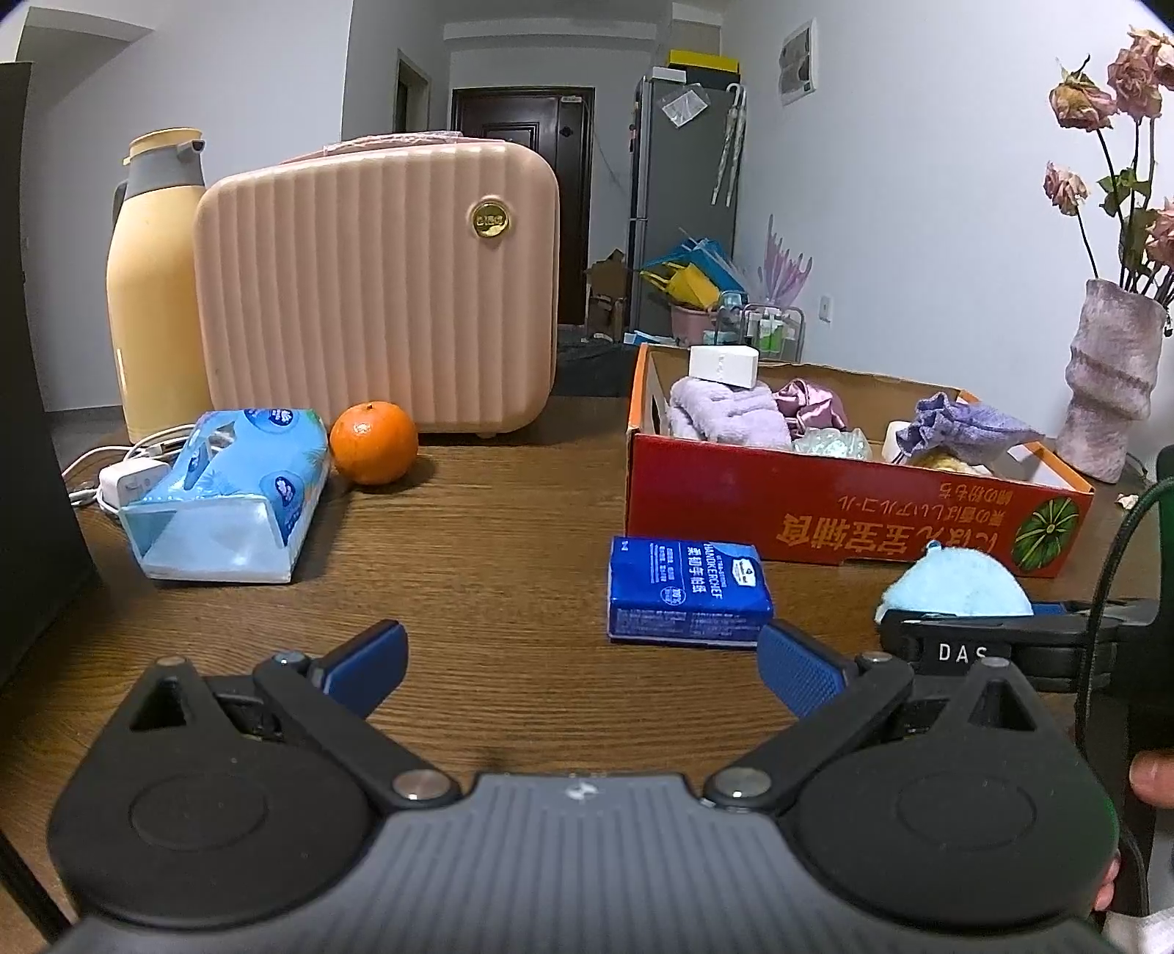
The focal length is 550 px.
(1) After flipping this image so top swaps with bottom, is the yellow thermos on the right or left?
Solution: left
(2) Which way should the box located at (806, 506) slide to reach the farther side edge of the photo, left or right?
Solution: left
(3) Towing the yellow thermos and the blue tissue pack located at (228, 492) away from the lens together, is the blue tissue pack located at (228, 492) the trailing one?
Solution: yes
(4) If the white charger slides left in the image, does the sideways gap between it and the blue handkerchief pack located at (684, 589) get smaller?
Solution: no
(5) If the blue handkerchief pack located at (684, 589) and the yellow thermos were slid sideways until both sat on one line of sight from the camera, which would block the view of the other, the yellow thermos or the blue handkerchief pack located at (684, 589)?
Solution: the blue handkerchief pack
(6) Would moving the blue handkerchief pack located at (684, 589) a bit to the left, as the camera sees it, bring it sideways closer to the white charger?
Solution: yes
